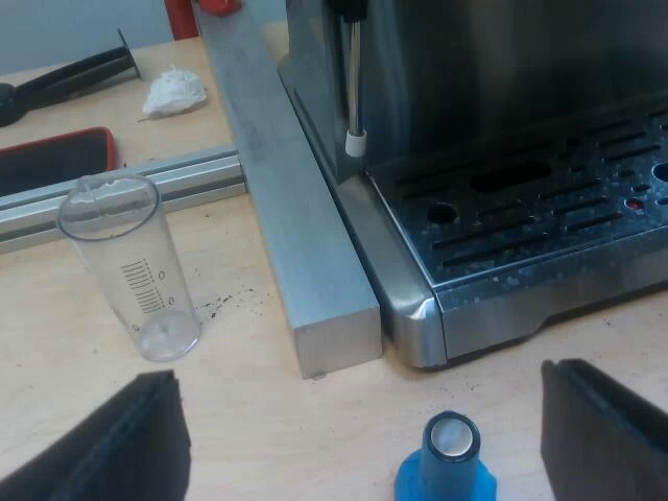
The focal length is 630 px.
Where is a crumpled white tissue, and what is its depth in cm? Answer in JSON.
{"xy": [171, 91], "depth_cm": 56.8}
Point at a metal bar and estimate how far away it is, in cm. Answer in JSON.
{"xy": [287, 198], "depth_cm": 41.8}
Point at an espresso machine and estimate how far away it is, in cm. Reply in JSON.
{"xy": [542, 210], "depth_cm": 38.6}
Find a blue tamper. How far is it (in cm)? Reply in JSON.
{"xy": [449, 464], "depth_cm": 27.1}
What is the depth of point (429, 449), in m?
0.274
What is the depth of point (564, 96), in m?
0.434
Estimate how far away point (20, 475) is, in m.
0.082
